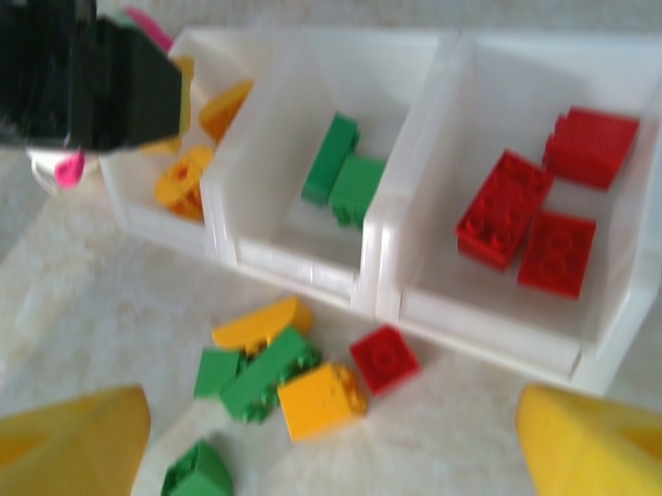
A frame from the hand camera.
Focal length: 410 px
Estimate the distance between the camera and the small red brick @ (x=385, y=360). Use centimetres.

24.1

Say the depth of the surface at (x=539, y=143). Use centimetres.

28.3

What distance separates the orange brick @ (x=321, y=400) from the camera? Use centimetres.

23.2

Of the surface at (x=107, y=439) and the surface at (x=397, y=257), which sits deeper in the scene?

surface at (x=397, y=257)

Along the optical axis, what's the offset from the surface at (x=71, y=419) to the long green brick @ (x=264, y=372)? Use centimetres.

17.8

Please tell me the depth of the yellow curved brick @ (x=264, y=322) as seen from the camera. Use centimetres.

26.5

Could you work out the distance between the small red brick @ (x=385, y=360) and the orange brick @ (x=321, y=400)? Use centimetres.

4.4

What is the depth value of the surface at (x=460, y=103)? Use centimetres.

24.8

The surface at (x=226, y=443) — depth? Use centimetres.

27.2

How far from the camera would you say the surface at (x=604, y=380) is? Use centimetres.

18.7

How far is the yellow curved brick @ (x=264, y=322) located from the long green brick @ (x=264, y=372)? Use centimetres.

3.2

